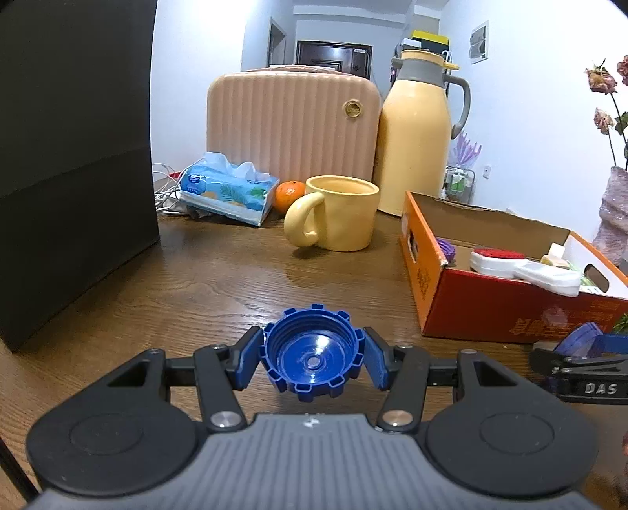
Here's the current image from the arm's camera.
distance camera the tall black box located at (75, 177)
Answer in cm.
20.5 cm
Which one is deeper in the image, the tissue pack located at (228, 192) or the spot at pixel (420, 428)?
the tissue pack located at (228, 192)
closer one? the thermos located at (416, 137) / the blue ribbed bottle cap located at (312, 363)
the blue ribbed bottle cap
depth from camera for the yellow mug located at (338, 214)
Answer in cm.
34.5 cm
